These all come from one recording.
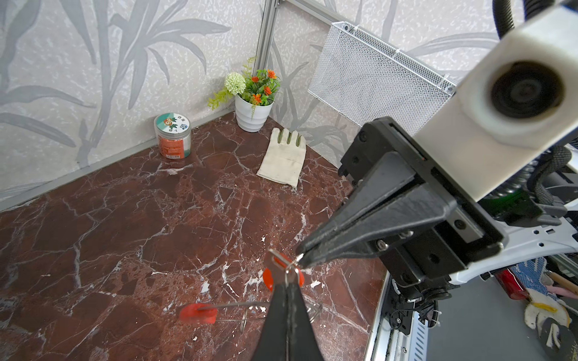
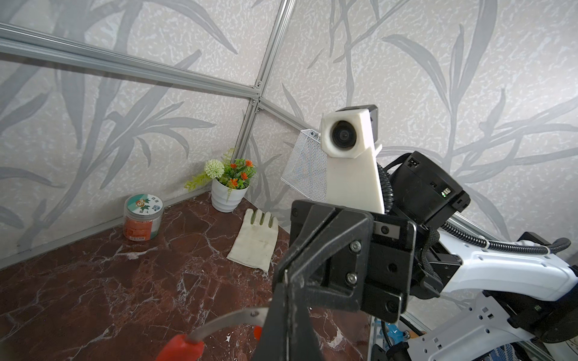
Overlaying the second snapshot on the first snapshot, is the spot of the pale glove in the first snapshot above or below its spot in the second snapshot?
Above
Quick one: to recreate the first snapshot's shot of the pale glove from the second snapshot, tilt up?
No
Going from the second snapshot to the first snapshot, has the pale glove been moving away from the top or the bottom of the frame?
The bottom
